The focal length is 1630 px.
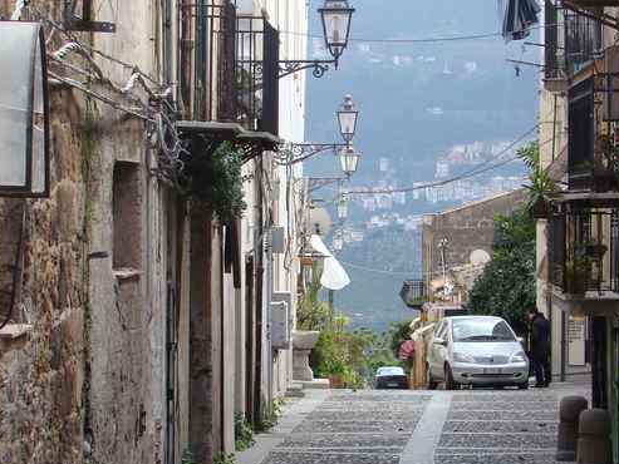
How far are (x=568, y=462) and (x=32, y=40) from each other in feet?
49.0

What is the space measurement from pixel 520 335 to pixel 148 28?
99.8 ft

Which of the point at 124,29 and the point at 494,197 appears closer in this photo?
the point at 124,29

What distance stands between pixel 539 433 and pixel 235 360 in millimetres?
4455

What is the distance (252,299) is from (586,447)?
7012mm

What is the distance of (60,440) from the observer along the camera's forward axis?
9.64 meters

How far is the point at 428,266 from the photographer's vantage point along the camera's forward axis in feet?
189

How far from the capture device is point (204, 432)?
56.1 ft

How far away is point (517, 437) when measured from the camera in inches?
870

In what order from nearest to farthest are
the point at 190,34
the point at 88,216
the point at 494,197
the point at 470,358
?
1. the point at 88,216
2. the point at 190,34
3. the point at 470,358
4. the point at 494,197

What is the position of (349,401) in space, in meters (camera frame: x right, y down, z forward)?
(0.73, 3.08, 29.52)

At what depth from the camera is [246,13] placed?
22486 mm

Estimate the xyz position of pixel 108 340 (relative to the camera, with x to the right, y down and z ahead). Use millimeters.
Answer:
(-1396, 756, 11381)

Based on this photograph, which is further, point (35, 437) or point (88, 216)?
point (88, 216)

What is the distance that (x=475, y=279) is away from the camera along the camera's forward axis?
164 ft

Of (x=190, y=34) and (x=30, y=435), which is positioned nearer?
(x=30, y=435)

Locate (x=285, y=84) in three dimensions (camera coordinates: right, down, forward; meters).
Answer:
(-0.45, -2.80, 31.10)

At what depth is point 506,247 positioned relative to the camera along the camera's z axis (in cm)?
4414

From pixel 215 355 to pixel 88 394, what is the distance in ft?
23.2

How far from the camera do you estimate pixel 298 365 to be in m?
34.6

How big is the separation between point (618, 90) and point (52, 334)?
23.6 ft

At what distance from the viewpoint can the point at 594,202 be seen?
16.2 meters

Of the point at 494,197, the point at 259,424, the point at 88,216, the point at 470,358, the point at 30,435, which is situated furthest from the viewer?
the point at 494,197
